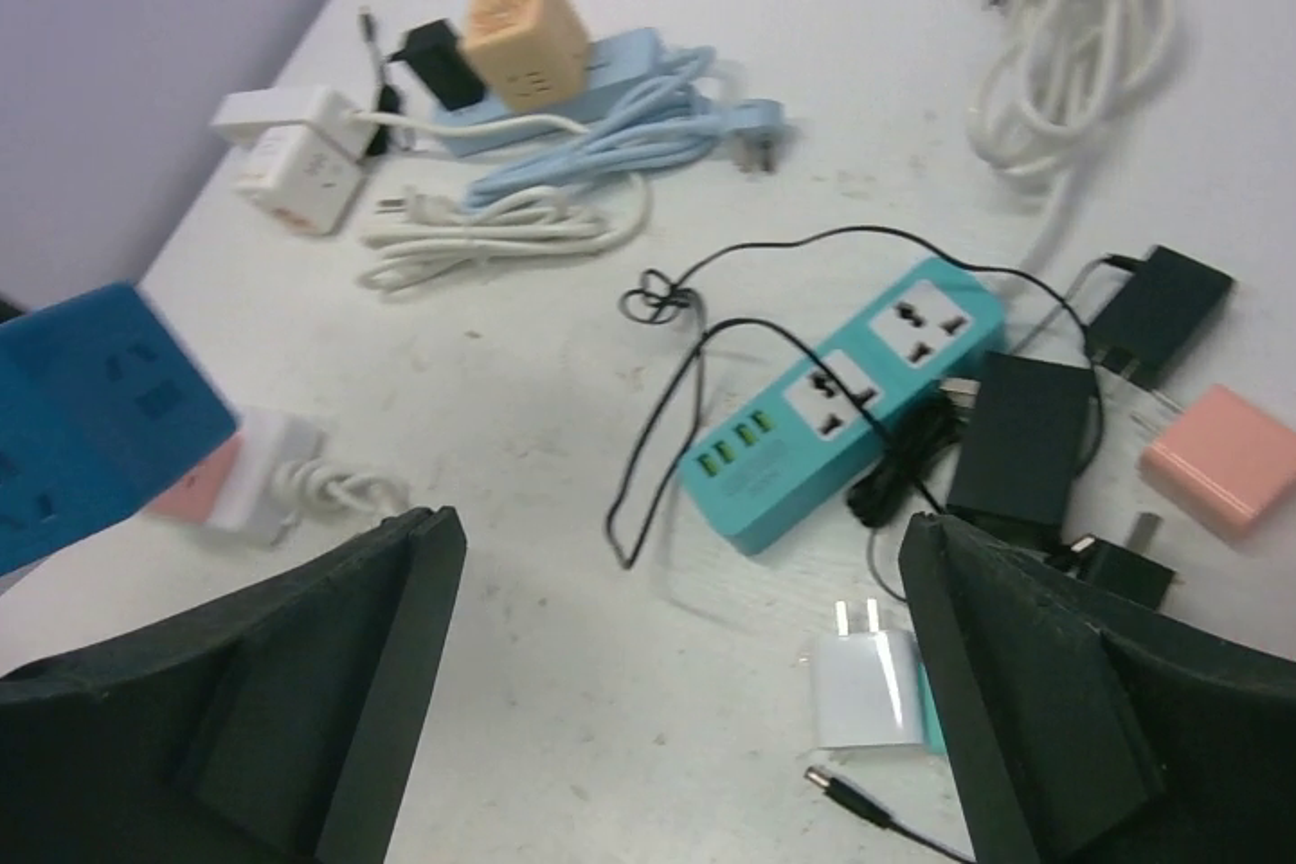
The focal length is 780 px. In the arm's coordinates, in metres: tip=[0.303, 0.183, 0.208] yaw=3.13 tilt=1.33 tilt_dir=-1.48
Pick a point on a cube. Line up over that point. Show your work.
Cube: at (67, 423)
Where the gripper would land: (866, 662)
Offset right in the image ≈ -0.171 m
Offset up in the image ≈ 0.044 m
Image right, in the arm's axes = (cos(yaw), sin(yaw)) = (cos(3.13), sin(3.13)) = (-1.000, 0.012)
Image up, in the arm's axes = (-sin(yaw), cos(yaw)) = (-0.012, -1.000)
Move = offset right × image right + offset up × image up = -0.171 × (-1.000, 0.012) + 0.044 × (-0.012, -1.000) = (0.170, -0.046) m
New position = tip + move = (0.303, 0.183) + (0.170, -0.046) = (0.473, 0.137) m
Distance to move = √(0.170² + (-0.046)²) = 0.176 m
Lined up already (within 0.02 m)? 0.176 ≥ 0.02, so no
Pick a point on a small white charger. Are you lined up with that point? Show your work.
Small white charger: at (864, 684)
Where the gripper would land: (866, 662)
Offset right in the image ≈ -0.001 m
Offset up in the image ≈ -0.008 m
Image right, in the arm's axes = (cos(yaw), sin(yaw)) = (cos(3.13), sin(3.13)) = (-1.000, 0.012)
Image up, in the arm's axes = (-sin(yaw), cos(yaw)) = (-0.012, -1.000)
Move = offset right × image right + offset up × image up = -0.001 × (-1.000, 0.012) + (-0.008) × (-0.012, -1.000) = (0.001, 0.008) m
New position = tip + move = (0.303, 0.183) + (0.001, 0.008) = (0.304, 0.191) m
Distance to move = √(0.001² + 0.008²) = 0.008 m
Lined up (within 0.02 m)? 0.008 < 0.02, so yes
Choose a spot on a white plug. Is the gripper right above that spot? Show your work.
White plug: at (265, 468)
Where the gripper would land: (866, 662)
Offset right in the image ≈ -0.351 m
Offset up in the image ≈ 0.133 m
Image right, in the arm's axes = (cos(yaw), sin(yaw)) = (cos(3.13), sin(3.13)) = (-1.000, 0.012)
Image up, in the arm's axes = (-sin(yaw), cos(yaw)) = (-0.012, -1.000)
Move = offset right × image right + offset up × image up = -0.351 × (-1.000, 0.012) + 0.133 × (-0.012, -1.000) = (0.349, -0.137) m
New position = tip + move = (0.303, 0.183) + (0.349, -0.137) = (0.652, 0.046) m
Distance to move = √(0.349² + (-0.137)²) = 0.375 m
Lined up (within 0.02 m)? 0.375 ≥ 0.02, so no
